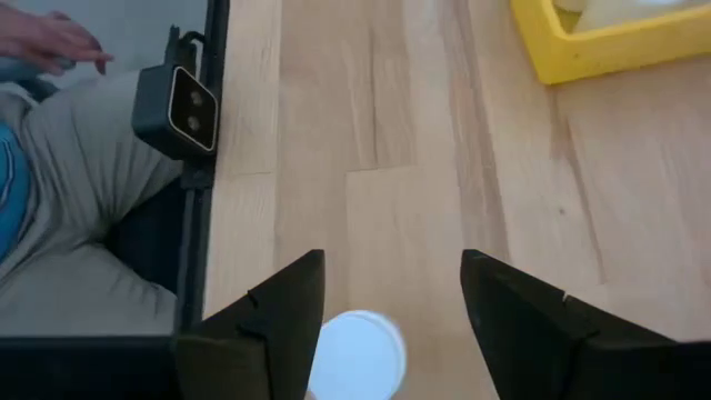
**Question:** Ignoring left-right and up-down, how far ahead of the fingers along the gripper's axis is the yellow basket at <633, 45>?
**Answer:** approx. 0.120 m

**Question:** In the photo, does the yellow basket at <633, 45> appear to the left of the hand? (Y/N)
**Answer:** N

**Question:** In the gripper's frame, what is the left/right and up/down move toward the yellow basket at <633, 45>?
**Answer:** 0.142 m to the right and 0.067 m up

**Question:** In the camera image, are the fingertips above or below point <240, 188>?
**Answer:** below

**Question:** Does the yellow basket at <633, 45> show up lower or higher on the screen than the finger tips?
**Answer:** higher

